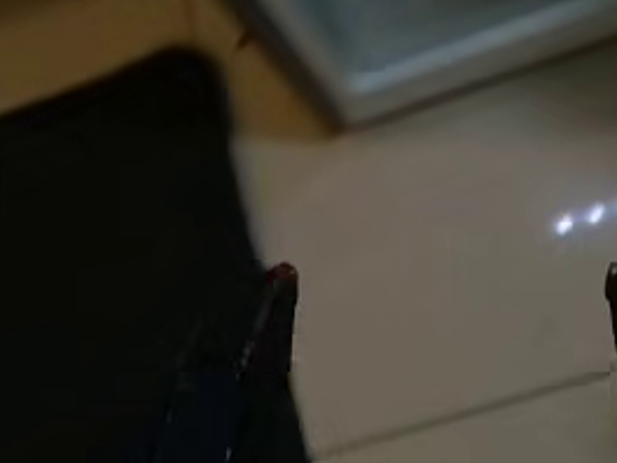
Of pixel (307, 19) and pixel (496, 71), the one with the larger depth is pixel (496, 71).
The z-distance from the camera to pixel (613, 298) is 10.7 cm.
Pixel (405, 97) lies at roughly 58.1 cm from the camera.
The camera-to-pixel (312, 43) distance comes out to 47.6 cm.
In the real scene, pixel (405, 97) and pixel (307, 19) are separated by 14.7 cm, point to point.
